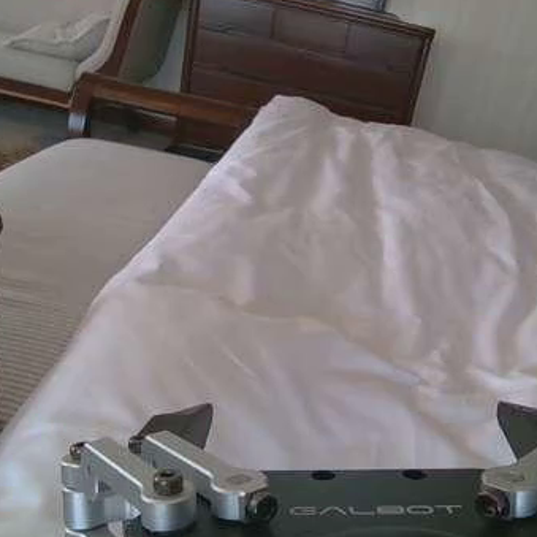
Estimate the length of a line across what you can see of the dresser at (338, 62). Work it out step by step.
Physical size: about 113.1 cm
Opposite edges: (189, 33), (422, 79)
Size in pixels = sqrt((422 - 189)^2 + (79 - 33)^2) = 237 px
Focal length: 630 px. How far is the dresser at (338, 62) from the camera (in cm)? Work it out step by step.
Depth = focal length * physical size / size in pixels = 630 * 113.1 / 237 = 300.6 cm
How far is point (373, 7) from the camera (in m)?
3.284
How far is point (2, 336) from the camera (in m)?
0.746
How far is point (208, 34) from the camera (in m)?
2.951
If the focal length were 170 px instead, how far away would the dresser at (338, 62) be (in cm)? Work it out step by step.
Depth = focal length * physical size / size in pixels = 170 * 113.1 / 237 = 81.1 cm
